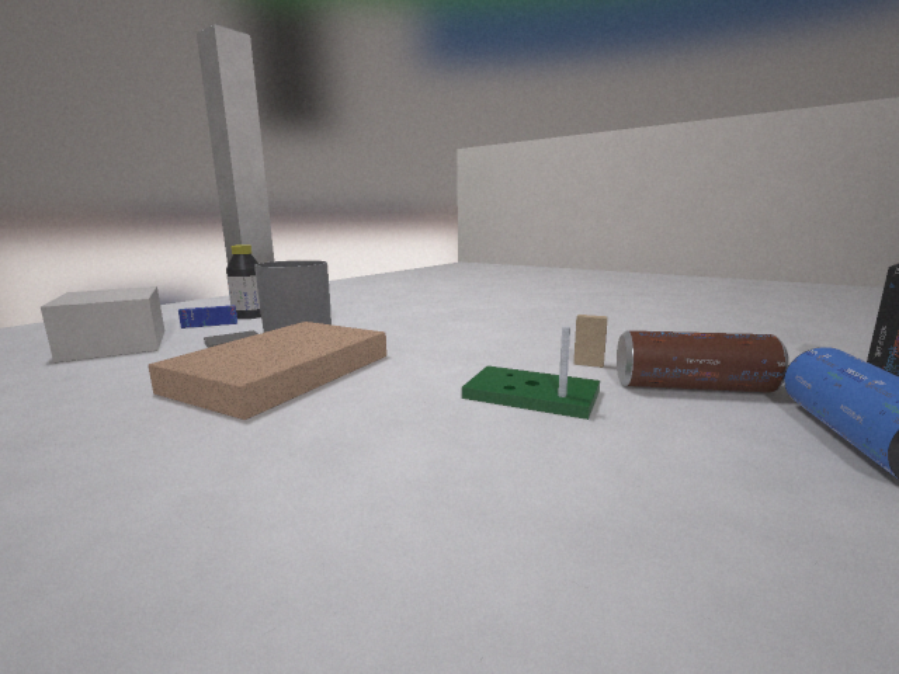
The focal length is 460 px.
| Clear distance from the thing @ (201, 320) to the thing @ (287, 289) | 6.6cm |
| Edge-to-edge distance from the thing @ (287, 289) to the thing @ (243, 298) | 6.9cm |
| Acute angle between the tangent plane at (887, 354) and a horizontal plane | 90° |
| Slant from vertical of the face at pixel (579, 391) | 90° |
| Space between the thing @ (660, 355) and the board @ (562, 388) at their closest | 2.2cm |
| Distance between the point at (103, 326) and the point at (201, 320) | 15.8cm |
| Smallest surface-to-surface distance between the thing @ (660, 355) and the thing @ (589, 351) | 2.4cm |
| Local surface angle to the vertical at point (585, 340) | 0° |
